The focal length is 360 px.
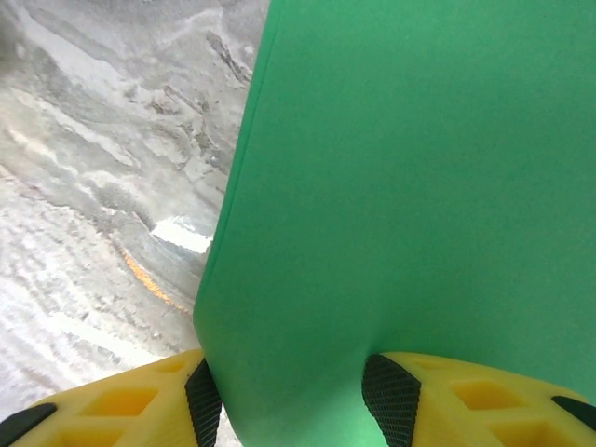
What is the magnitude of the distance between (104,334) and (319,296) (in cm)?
5.6

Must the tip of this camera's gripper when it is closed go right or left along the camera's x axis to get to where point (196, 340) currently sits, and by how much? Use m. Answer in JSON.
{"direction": "left", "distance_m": 0.025}

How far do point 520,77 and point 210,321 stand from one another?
0.077 m

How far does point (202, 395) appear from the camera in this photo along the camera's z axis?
0.259 feet

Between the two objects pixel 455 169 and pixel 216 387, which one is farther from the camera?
pixel 216 387

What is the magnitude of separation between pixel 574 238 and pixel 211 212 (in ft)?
0.231

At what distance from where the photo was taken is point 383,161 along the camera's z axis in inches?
2.61

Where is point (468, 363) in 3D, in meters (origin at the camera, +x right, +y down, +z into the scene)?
(0.036, 0.029, 0.076)

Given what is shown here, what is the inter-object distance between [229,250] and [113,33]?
4.6cm

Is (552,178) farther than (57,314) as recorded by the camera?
No

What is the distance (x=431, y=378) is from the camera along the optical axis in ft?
0.230

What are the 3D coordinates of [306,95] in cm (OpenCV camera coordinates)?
(0.1, -2.3, 6.4)

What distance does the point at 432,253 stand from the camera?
7.2 cm

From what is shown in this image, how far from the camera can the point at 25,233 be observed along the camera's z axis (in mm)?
84

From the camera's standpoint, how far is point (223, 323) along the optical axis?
8.1 cm

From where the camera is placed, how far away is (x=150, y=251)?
3.16 inches

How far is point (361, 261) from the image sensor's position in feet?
0.240

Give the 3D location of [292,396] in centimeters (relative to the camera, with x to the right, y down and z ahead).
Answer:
(-0.2, 4.1, 8.7)

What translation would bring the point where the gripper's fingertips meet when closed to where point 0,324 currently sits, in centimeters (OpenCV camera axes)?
(-8.0, -0.9, 0.2)

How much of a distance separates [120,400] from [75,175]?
1.86 inches

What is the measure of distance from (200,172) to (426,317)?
0.182ft

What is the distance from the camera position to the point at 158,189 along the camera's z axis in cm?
7.5

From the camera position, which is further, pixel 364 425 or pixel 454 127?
pixel 364 425

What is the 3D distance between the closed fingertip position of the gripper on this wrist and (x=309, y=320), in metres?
0.021
